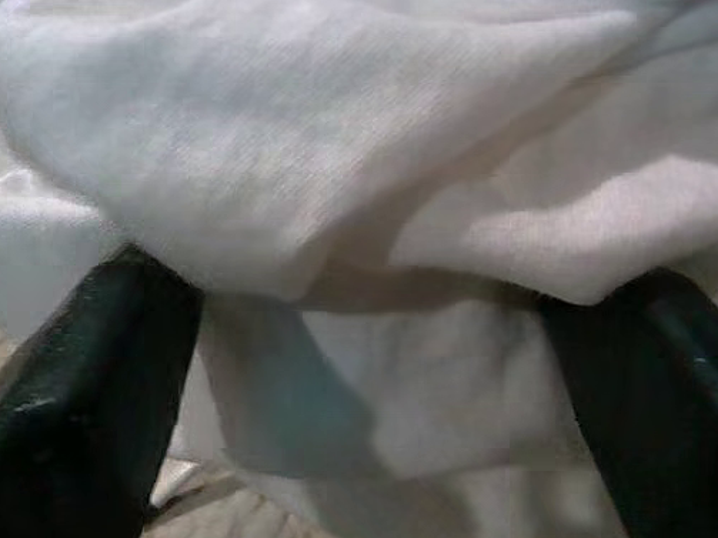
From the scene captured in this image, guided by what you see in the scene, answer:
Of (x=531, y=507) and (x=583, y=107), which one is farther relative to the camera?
(x=531, y=507)

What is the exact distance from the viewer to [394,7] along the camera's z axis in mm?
70

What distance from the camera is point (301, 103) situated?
0.205 feet

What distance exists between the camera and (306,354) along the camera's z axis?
0.093 m

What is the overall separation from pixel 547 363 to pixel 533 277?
0.069 ft

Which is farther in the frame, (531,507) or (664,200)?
(531,507)

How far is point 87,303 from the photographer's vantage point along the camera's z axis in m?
0.067

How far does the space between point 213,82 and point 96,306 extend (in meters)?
0.029

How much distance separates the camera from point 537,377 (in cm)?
9.1

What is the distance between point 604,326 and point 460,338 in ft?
0.067

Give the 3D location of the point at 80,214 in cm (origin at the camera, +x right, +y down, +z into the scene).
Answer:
(-3.8, -0.7, 7.7)

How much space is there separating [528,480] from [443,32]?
0.072 metres

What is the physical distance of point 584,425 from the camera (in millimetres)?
91

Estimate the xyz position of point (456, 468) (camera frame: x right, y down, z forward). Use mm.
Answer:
(16, 33, 98)

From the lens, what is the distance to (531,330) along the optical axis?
9.1cm

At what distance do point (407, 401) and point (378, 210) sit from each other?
0.037 m

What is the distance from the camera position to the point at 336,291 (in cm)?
8.6

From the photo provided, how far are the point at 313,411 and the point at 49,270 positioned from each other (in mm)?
47

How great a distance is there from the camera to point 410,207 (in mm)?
72

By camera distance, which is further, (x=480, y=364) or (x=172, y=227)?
(x=480, y=364)

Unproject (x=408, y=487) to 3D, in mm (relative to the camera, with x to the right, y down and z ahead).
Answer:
(8, 37, 100)
